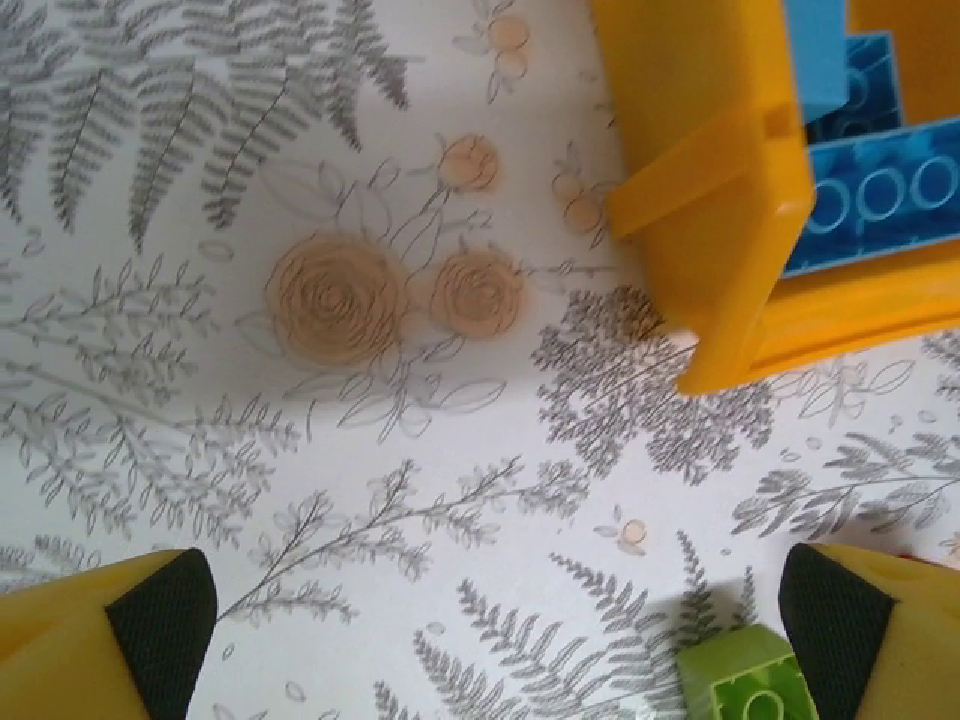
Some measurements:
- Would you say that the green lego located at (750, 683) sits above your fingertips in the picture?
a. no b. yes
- a
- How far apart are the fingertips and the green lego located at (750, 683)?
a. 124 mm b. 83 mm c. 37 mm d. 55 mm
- a
